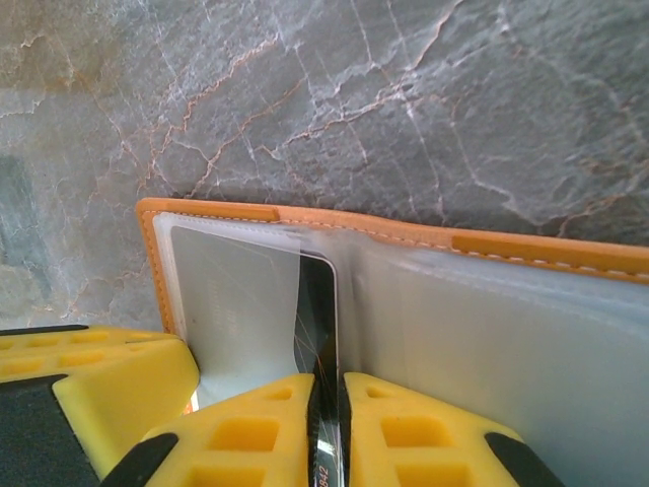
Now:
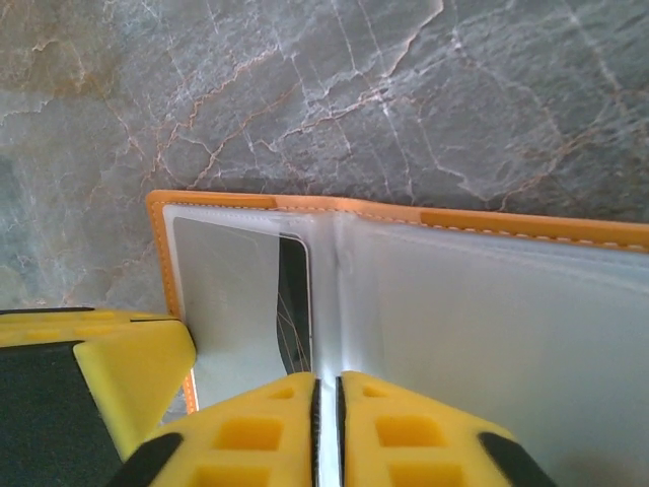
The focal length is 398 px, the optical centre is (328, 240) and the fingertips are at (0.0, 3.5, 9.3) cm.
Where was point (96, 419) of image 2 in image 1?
[84, 464]
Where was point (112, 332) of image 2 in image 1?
[101, 360]
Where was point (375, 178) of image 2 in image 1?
[397, 193]
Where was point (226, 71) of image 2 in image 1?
[221, 66]
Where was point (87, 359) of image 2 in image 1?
[70, 398]
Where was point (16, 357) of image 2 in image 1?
out of view
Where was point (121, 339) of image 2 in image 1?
[110, 369]
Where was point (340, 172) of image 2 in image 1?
[354, 186]
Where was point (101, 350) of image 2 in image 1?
[86, 385]
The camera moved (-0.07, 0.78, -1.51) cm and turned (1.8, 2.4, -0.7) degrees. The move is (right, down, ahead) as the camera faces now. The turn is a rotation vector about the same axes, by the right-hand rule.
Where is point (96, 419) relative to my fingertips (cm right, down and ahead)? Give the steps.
In image 1: (84, 464)
Lens distortion: small
Corrected for the turn = (84, 464) rotated by (-1.8, -2.4, 0.7) degrees = (53, 484)
Disparity in y = 484 − 419 = 65 px
Pixels from centre = 484 − 240 = 244 px
Depth = (focal length × move down − pixels from centre × move ahead) / disparity = (398 × 0.78 − 244 × (-1.51)) / 65 = (310.44 − (-368.44)) / 65 = 678.88 / 65 = 10.4 cm
Right of the camera = (x − centre x) × depth / focal length = (96 − 328) × 10.4 / 398 = -6.1 cm
Down from the camera = (y − centre y) × depth / focal length = (419 − 240) × 10.4 / 398 = 4.7 cm
From the fingertips = (right, down, depth) − fingertips = (-6.1, 4.7, 10.4) − (0.0, 3.5, 9.3) = (-6.1, 1.2, 1.1) cm
Would the fingertips close on that exact spot? no
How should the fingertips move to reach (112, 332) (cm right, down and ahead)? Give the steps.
In image 1: (101, 360)
Lens distortion: small
Corrected for the turn = (101, 360) rotated by (-1.8, -2.4, 0.7) degrees = (74, 374)
Disparity in y = 374 − 332 = 42 px
Pixels from centre = 374 − 240 = 134 px
Depth = (focal length × move down − pixels from centre × move ahead) / disparity = (398 × 0.78 − 134 × (-1.51)) / 42 = (310.44 − (-202.34)) / 42 = 512.78 / 42 = 12.2 cm
Right of the camera = (x − centre x) × depth / focal length = (112 − 328) × 12.2 / 398 = -6.6 cm
Down from the camera = (y − centre y) × depth / focal length = (332 − 240) × 12.2 / 398 = 2.8 cm
From the fingertips = (right, down, depth) − fingertips = (-6.6, 2.8, 12.2) − (0.0, 3.5, 9.3) = (-6.6, -0.7, 2.9) cm
Would the fingertips close on that exact spot? no
